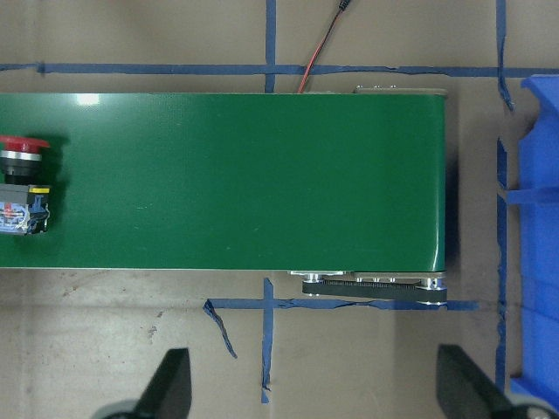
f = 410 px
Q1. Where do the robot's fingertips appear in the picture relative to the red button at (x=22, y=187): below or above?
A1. Below

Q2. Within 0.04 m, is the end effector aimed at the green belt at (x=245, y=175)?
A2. No

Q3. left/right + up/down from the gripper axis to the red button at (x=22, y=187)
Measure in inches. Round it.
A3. Left: 9 in, up: 2 in

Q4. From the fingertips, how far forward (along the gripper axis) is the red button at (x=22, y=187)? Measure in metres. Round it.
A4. ~0.17 m

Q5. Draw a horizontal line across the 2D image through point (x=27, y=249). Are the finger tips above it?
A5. No

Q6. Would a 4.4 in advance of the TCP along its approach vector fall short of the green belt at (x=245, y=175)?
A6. Yes

